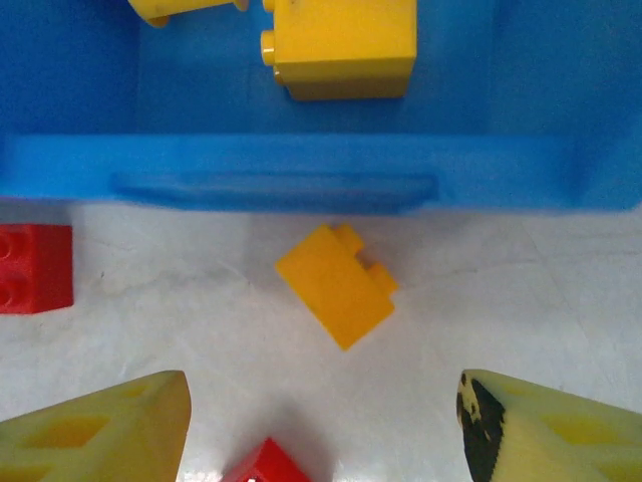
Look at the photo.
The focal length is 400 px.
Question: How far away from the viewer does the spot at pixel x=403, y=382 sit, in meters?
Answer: About 0.138 m.

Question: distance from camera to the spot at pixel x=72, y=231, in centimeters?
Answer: Approximately 15.2 cm.

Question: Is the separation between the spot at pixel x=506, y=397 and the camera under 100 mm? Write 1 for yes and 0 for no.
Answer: 1

